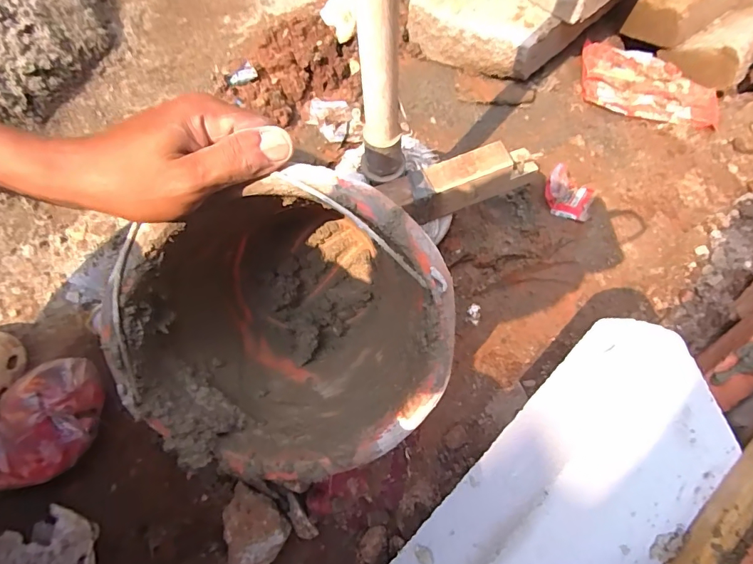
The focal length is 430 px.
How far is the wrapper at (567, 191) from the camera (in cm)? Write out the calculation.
Edges: (563, 164), (564, 218)
True size: about 7.9 cm
Size in pixels = sqrt((564 - 563)^2 + (218 - 164)^2) = 54 px
Distance = focal length * true size / size in pixels = 430 * 7.9 / 54 = 62.9 cm
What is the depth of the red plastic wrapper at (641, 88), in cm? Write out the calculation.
Edges: (581, 61), (718, 116)
True size: about 24.9 cm
Size in pixels = sqrt((718 - 581)^2 + (116 - 61)^2) = 148 px
Distance = focal length * true size / size in pixels = 430 * 24.9 / 148 = 72.3 cm
